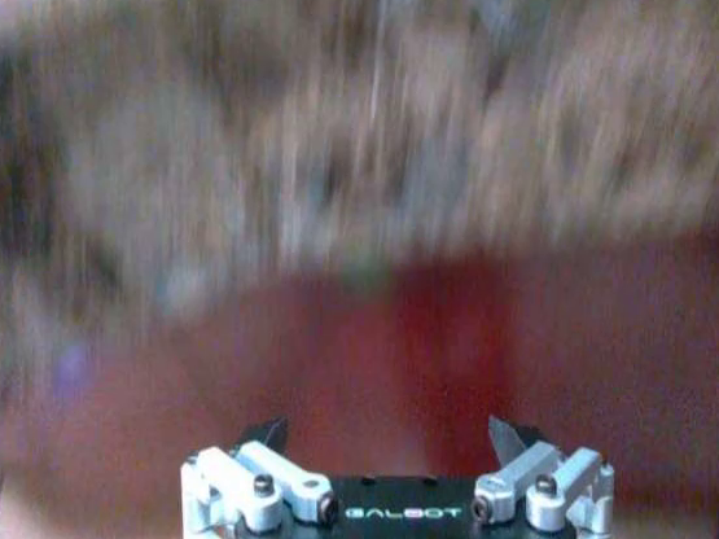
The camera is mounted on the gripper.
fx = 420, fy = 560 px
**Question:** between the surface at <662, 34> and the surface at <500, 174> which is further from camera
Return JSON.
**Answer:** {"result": "surface at <500, 174>"}

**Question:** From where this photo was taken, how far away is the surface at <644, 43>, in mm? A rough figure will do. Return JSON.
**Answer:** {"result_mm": 230}

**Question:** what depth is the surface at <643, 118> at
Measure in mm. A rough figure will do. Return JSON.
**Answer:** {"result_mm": 249}

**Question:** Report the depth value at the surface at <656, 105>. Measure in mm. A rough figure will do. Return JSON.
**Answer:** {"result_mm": 243}

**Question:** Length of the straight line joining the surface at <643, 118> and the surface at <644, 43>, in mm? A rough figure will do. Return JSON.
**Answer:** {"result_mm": 34}

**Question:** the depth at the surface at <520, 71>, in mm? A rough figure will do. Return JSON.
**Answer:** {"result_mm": 252}

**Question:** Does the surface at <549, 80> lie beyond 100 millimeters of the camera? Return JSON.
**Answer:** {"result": true}

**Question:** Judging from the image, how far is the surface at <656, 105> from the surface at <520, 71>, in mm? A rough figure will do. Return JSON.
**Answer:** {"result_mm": 80}

